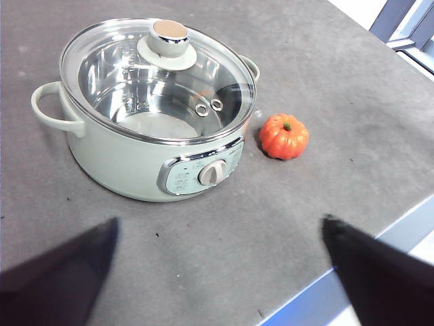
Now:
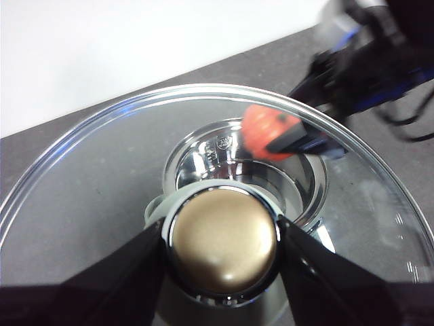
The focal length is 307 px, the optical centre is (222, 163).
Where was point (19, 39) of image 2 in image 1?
out of view
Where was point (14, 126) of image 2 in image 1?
out of view
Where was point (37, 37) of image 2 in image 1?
out of view
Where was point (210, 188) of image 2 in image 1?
moved
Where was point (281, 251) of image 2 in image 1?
on the gripper
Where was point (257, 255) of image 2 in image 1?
moved
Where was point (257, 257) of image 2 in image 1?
moved
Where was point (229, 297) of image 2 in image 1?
moved
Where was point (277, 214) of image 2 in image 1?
moved
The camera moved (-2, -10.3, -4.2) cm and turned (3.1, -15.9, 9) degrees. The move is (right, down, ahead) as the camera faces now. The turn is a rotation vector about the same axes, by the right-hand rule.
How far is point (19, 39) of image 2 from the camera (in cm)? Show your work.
Match in image 1: out of view, so can't triangulate
Depth ≈ 62.4 cm
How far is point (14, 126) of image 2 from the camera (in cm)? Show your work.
Match in image 1: out of view, so can't triangulate
Depth ≈ 73.2 cm
